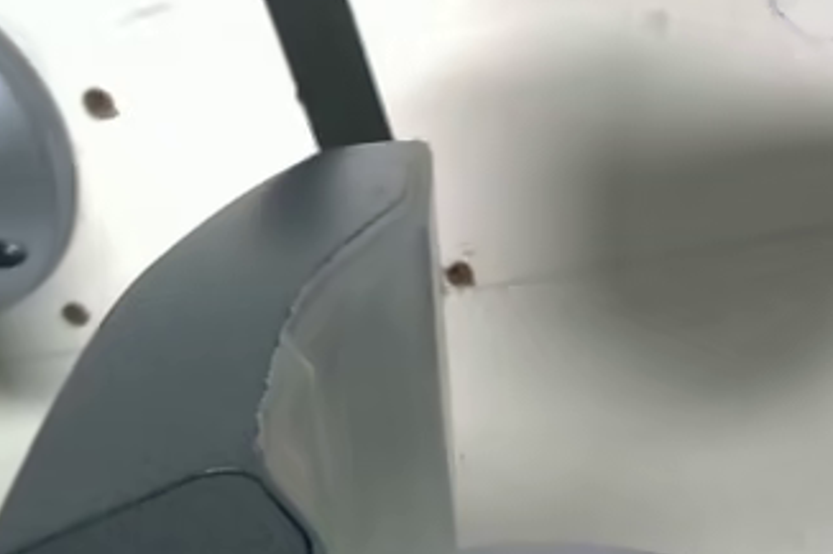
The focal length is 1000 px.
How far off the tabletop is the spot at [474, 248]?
0.0 in

